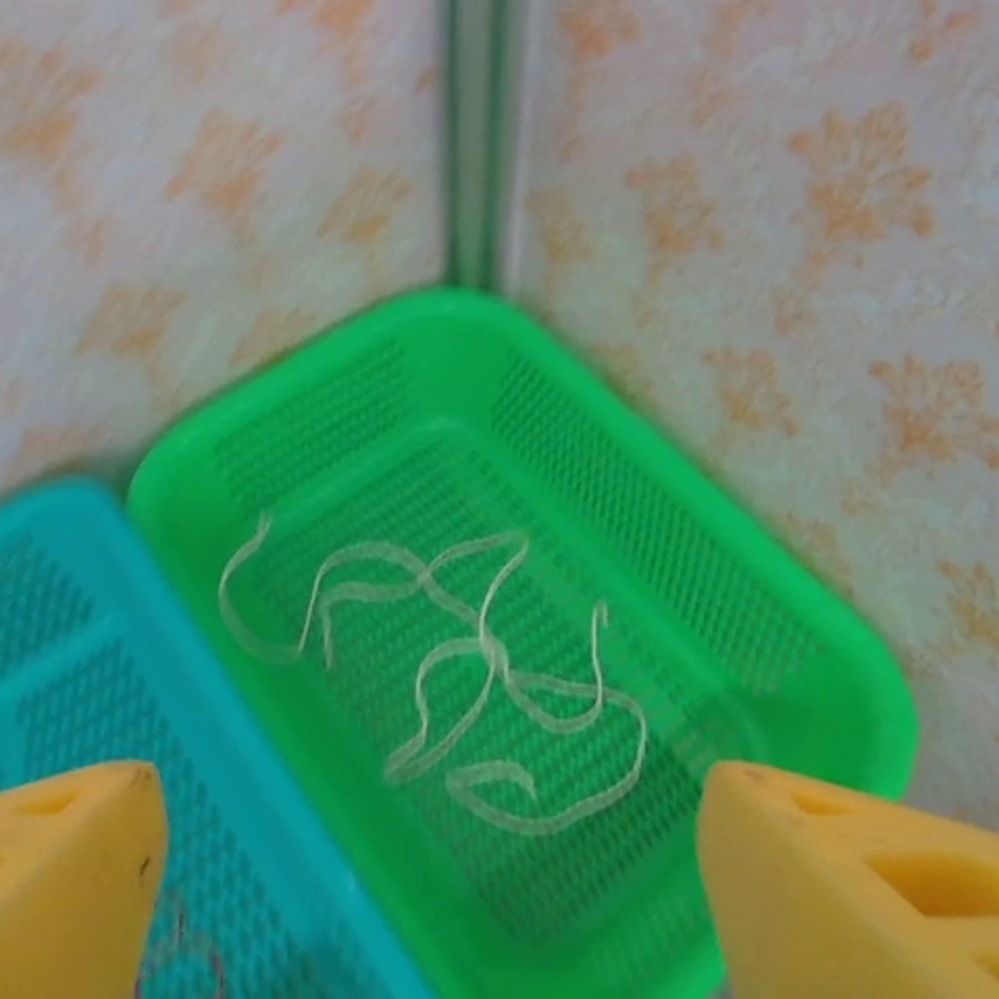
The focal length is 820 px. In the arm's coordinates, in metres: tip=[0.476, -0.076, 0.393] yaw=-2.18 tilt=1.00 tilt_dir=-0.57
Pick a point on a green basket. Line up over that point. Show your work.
Green basket: at (692, 562)
Where the gripper would land: (470, 940)
Offset right in the image: about 0.128 m
Offset up in the image: about 0.182 m
Image right, in the arm's axes = (cos(yaw), sin(yaw)) = (cos(-2.18), sin(-2.18)) = (-0.572, -0.820)
Image up, in the arm's axes = (-sin(yaw), cos(yaw)) = (0.820, -0.572)
Move = offset right * image right + offset up * image up = 0.128 * (-0.572, -0.820) + 0.182 * (0.820, -0.572) = (0.076, -0.209) m
Goal = tip + move = (0.476, -0.076) + (0.076, -0.209) = (0.552, -0.285) m
Distance to move = sqrt(0.076^2 + (-0.209)^2) = 0.222 m
Lined up already (within 0.02 m)? 0.222 >= 0.02, so no
